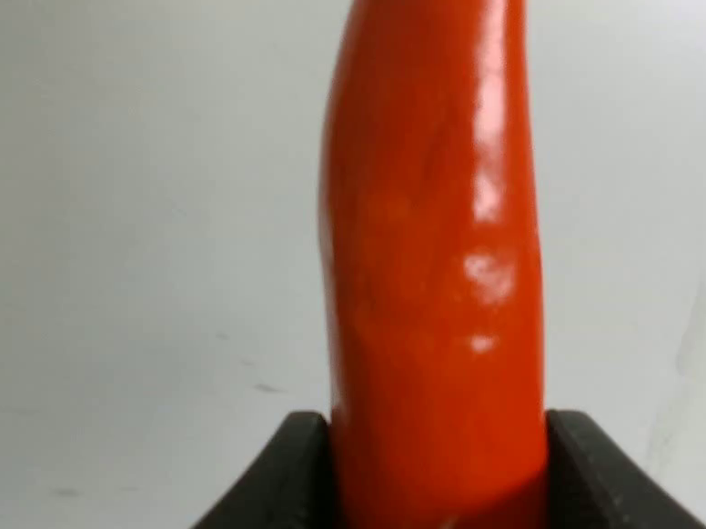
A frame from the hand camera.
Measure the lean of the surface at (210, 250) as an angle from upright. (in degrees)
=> 90
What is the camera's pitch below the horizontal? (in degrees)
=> 62
